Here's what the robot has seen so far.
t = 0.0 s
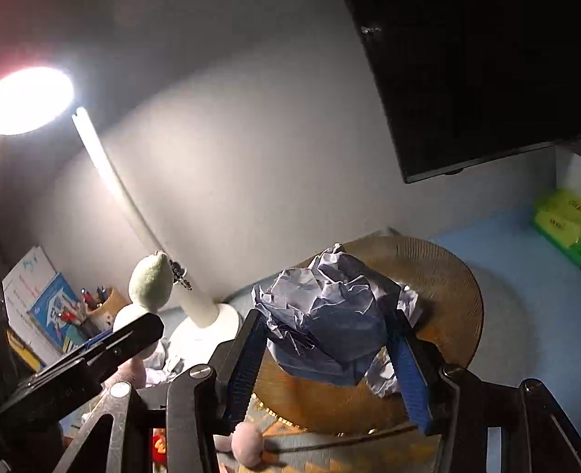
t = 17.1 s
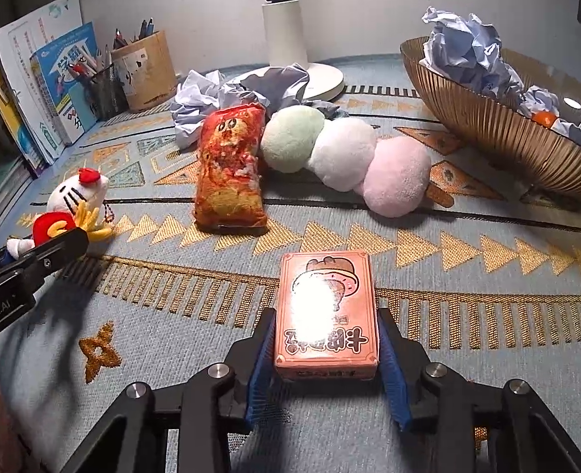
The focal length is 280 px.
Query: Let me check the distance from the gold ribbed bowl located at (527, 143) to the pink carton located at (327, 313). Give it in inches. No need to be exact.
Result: 6 in.
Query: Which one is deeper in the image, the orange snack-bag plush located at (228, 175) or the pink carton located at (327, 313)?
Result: The orange snack-bag plush.
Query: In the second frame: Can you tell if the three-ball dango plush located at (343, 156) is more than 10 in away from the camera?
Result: No.
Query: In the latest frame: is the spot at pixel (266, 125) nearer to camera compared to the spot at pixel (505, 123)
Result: No.
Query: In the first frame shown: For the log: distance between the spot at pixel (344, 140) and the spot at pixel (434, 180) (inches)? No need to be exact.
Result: 6 in.
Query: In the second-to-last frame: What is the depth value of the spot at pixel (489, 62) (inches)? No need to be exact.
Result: 8 in.
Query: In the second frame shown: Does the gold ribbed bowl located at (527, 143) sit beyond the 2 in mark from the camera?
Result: Yes.
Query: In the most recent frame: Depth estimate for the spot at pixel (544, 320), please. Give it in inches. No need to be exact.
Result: 4 in.
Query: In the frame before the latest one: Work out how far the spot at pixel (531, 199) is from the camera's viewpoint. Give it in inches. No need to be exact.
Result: 15 in.
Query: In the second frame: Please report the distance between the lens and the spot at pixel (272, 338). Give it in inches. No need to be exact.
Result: 4 in.
